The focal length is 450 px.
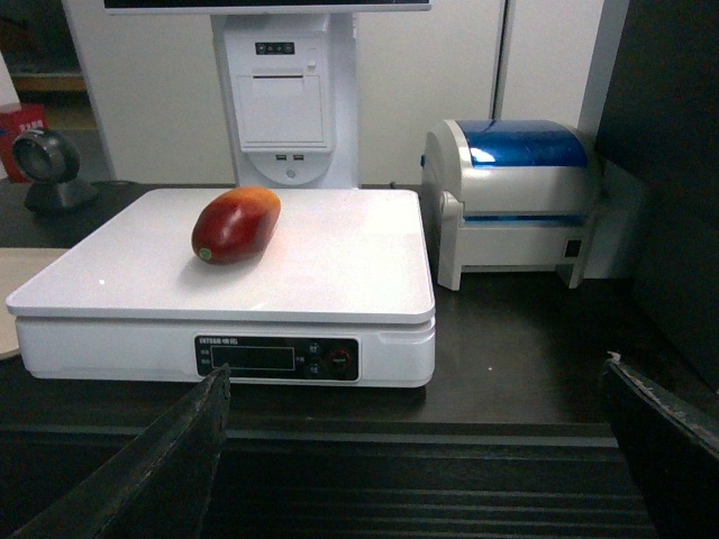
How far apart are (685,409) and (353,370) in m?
0.292

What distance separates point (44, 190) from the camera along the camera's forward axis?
75.2 cm

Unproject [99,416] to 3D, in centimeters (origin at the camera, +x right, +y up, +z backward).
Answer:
(-22.0, -11.3, -37.5)

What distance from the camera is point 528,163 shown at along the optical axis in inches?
18.76

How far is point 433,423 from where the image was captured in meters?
0.368

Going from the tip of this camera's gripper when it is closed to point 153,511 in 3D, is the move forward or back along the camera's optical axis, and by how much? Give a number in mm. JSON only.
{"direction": "back", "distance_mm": 32}

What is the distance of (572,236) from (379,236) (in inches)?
8.60

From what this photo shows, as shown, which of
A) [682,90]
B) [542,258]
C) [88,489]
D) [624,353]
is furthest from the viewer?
[542,258]

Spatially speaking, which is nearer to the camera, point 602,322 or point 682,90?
point 682,90

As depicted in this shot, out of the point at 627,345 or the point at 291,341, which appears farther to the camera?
the point at 627,345

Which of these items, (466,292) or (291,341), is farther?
(466,292)

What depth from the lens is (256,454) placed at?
388 millimetres

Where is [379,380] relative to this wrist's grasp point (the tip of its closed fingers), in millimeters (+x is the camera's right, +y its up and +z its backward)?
(2, -59, -268)

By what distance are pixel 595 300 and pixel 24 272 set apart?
705 mm

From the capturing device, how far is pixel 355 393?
0.393 m

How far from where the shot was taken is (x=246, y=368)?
1.185 ft

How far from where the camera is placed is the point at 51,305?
0.358 meters

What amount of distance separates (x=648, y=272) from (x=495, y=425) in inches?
10.68

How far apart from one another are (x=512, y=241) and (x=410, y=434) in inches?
9.81

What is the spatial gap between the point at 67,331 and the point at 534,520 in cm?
43.6

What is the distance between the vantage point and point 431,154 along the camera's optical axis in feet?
1.911

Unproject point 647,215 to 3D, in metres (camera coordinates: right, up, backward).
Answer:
(0.309, 0.071, -0.495)

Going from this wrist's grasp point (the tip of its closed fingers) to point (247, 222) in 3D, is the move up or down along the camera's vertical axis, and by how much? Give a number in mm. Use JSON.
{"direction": "up", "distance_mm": 72}

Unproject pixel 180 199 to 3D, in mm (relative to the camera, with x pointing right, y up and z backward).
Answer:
(-231, 100, -564)

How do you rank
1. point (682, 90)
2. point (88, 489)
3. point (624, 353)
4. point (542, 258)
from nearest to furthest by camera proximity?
point (88, 489) < point (682, 90) < point (624, 353) < point (542, 258)

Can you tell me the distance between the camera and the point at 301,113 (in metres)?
0.579

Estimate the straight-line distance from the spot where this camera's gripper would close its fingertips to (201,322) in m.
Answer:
0.291
